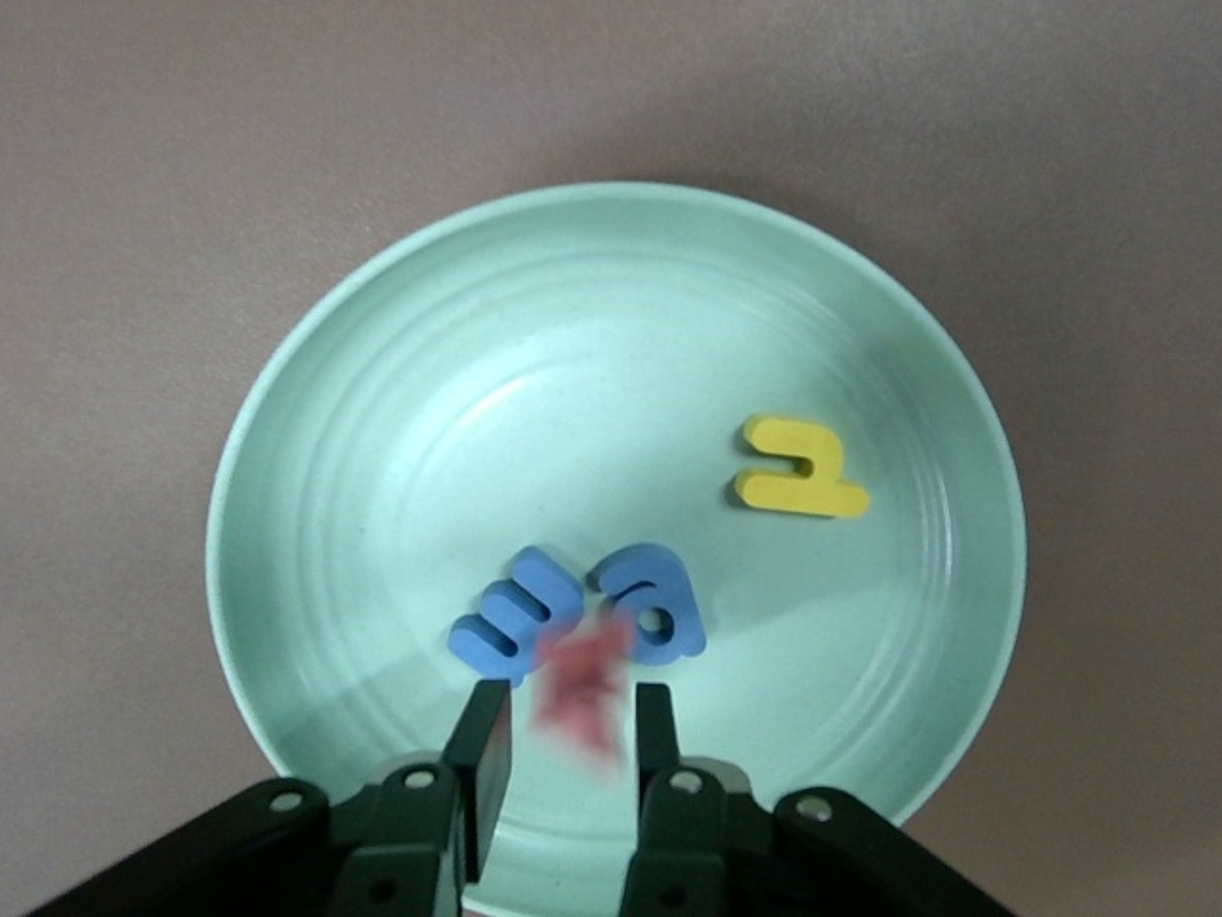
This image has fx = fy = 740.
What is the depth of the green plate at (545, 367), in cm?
17.3
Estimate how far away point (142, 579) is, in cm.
20.4
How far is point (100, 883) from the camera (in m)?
0.091
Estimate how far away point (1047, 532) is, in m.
0.208
